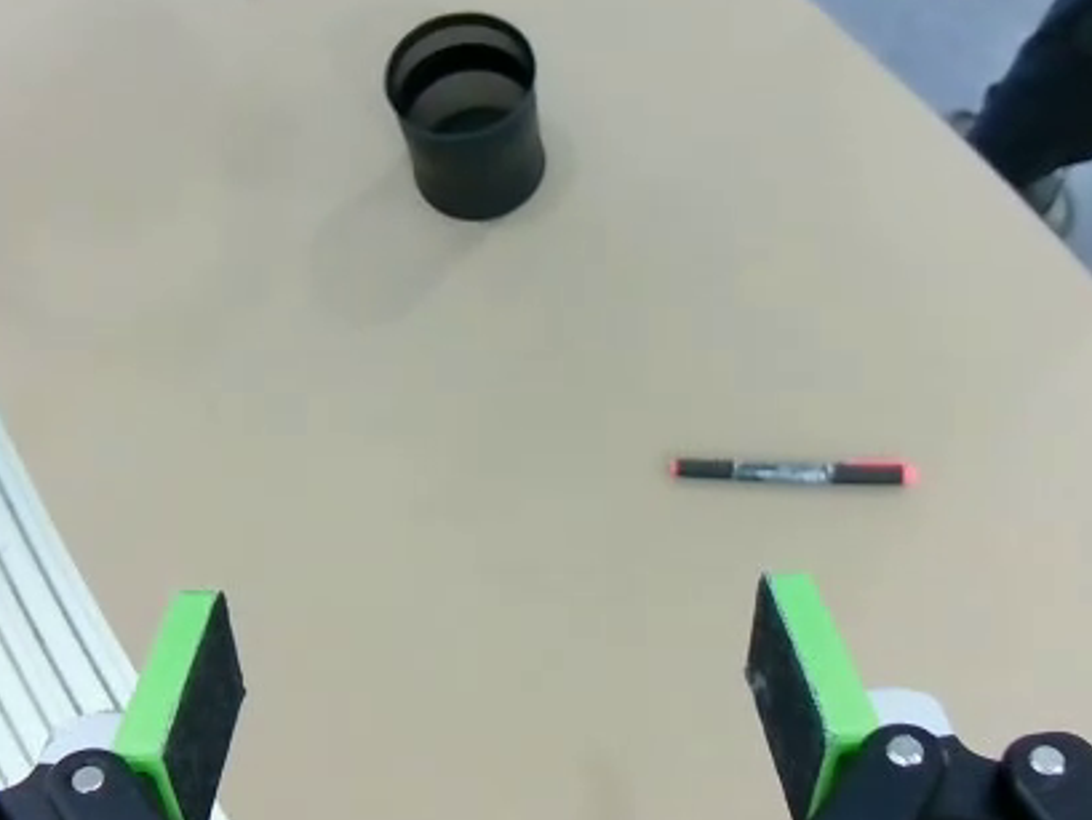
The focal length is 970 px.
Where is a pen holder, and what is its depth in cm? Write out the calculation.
Pixel: (463, 73)
Edges: (455, 14), (473, 219)
Size in pixels = √((473 - 455)² + (219 - 14)²) = 206 px
True size ≈ 12.0 cm
Depth = focal length × true size / size in pixels = 970 × 12.0 / 206 = 56.5 cm
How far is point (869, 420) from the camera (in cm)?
51.2
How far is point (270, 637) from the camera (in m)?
0.510
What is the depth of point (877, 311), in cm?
53.4
